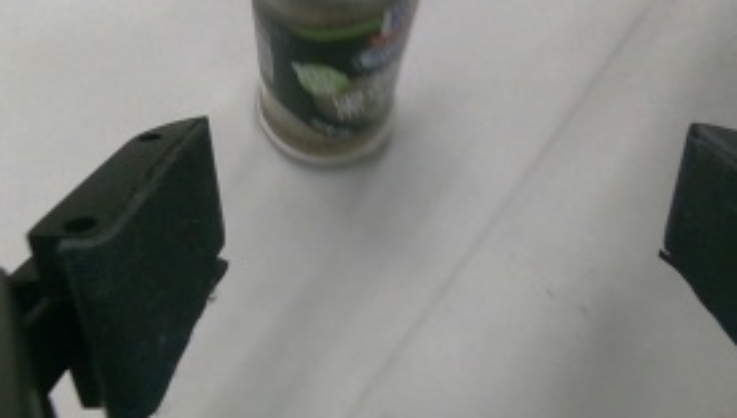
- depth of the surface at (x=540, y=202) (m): 0.18
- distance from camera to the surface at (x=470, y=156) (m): 0.18
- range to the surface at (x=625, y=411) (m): 0.16
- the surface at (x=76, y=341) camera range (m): 0.07
